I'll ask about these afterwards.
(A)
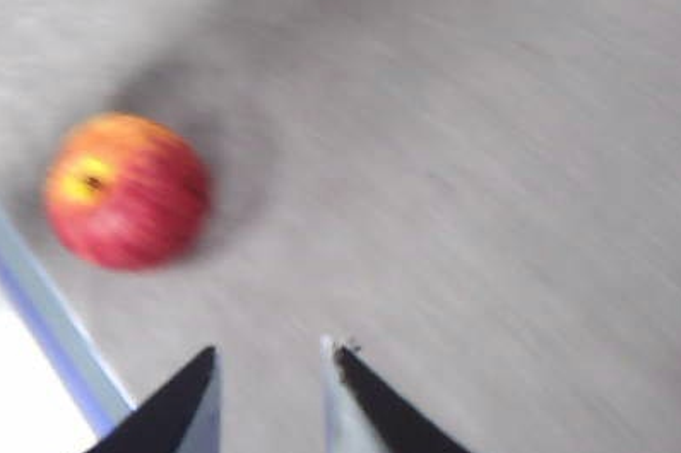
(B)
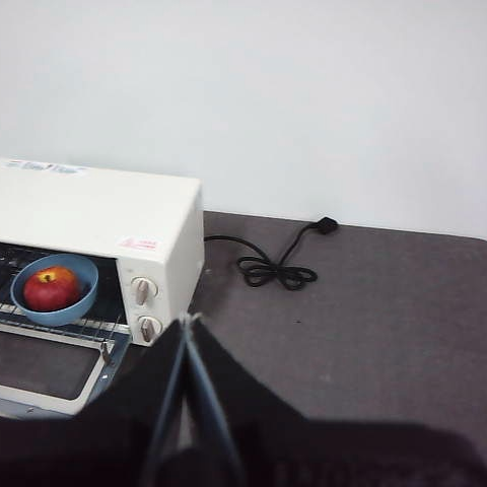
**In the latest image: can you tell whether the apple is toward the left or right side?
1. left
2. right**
1. left

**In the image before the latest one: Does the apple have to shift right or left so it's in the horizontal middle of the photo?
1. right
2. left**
1. right

